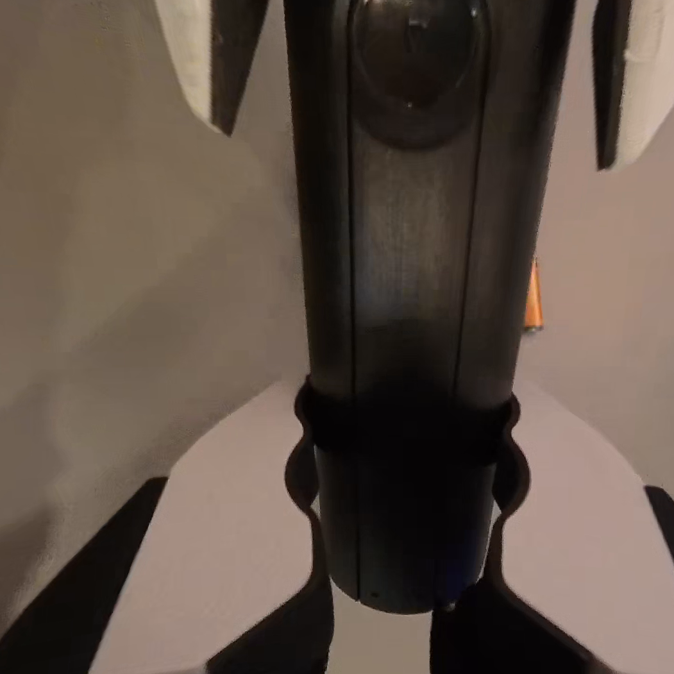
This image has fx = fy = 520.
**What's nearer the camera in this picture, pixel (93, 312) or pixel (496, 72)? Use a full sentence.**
Of the two, pixel (93, 312) and pixel (496, 72), the one nearest the camera is pixel (496, 72).

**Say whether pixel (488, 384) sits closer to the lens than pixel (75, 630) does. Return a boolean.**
false

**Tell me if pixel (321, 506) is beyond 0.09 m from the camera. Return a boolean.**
true

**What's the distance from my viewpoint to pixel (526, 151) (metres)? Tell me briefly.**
Looking through the camera, pixel (526, 151) is about 0.082 m away.

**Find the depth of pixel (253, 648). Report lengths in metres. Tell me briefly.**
The picture puts pixel (253, 648) at a depth of 0.062 m.

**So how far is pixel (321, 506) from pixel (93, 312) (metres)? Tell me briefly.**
The Euclidean distance from pixel (321, 506) to pixel (93, 312) measures 0.177 m.

